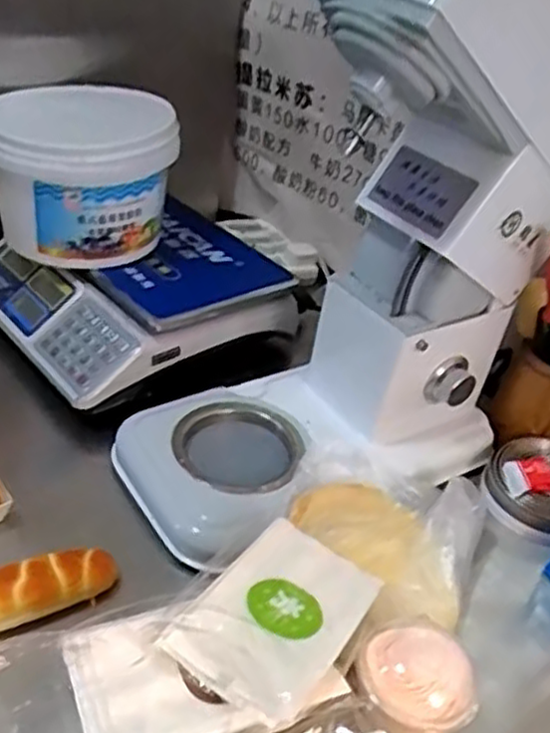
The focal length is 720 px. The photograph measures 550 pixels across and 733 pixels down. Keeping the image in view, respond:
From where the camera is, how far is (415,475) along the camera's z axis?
2.556 feet

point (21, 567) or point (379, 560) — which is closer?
point (21, 567)

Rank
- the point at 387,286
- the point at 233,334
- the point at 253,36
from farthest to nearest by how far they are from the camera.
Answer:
1. the point at 253,36
2. the point at 233,334
3. the point at 387,286

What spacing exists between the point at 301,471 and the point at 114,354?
254mm

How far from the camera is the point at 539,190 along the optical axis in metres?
0.693

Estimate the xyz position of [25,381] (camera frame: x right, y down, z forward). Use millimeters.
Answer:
(-325, 20, 914)

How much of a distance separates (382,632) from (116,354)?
1.380 feet

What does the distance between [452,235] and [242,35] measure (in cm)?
58.4

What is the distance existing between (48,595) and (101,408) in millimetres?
255

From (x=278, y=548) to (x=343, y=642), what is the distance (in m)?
0.098

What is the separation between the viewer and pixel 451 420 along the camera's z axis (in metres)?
0.845

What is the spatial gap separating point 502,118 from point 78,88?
545 millimetres

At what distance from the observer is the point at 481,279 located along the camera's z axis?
0.727 m

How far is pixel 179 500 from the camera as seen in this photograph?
2.325 feet

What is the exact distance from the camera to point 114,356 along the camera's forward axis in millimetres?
806

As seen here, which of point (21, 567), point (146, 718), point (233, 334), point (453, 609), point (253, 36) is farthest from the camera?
point (253, 36)

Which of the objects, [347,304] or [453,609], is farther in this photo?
[347,304]

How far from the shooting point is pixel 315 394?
859 mm

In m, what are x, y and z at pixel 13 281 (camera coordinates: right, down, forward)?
(-0.339, -0.110, 0.913)

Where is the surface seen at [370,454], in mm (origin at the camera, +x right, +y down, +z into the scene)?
(98, 93, 768)

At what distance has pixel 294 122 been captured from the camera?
1097 mm

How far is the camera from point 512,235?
2.335 feet
